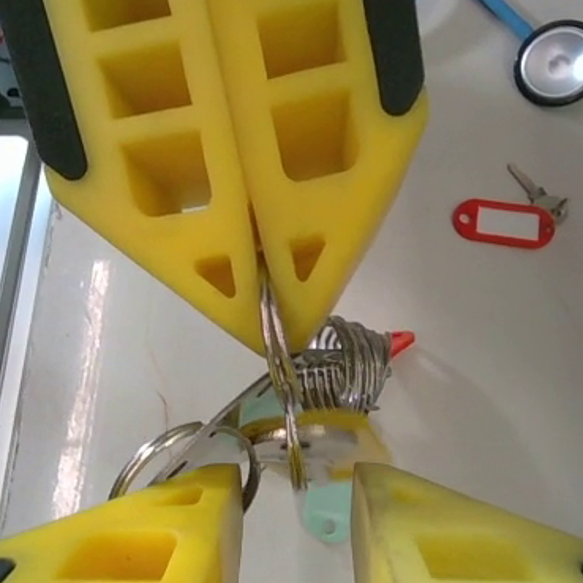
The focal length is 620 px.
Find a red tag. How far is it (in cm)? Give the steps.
Pixel: (511, 225)
Endpoints: (452, 217), (555, 230)
Size in the image = √((555 − 452)² + (230 − 217)²) = 104 px
Physical size ≈ 5.0 cm
Distance from the camera = focal length × physical size ÷ size in the image = 620 × 5.0 ÷ 104 = 29.8 cm
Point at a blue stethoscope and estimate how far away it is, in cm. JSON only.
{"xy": [561, 60], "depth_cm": 32.7}
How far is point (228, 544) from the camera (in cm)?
7.7
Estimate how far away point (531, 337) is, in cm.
28.7
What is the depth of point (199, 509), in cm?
7.5
